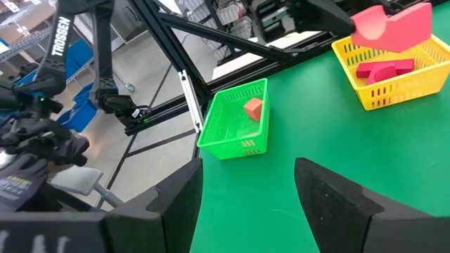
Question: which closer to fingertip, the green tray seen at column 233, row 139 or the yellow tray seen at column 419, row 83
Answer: the green tray

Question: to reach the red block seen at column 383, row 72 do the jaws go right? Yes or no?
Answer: yes

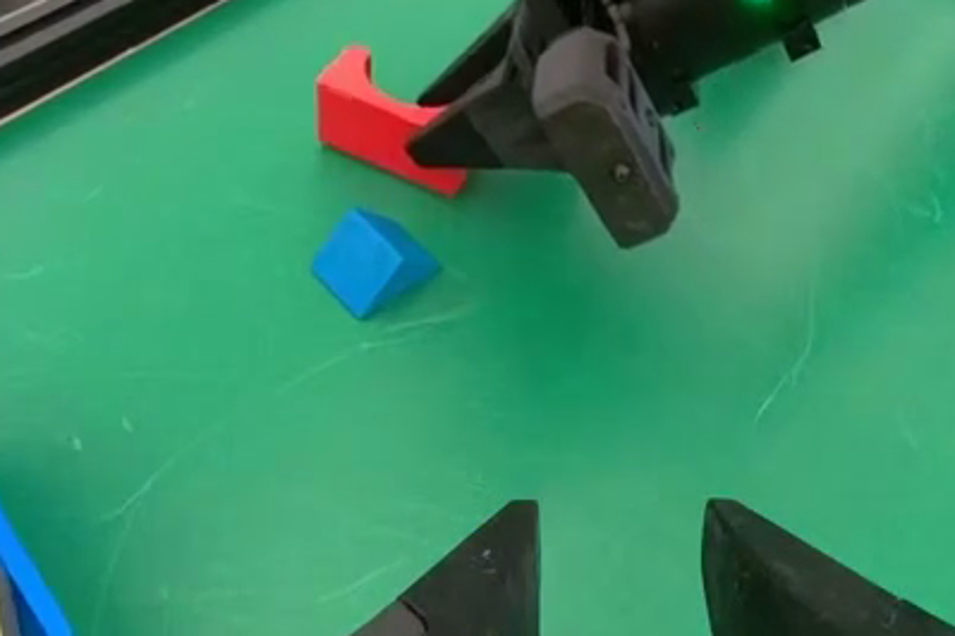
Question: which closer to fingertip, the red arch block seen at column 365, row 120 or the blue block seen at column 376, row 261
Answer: the blue block

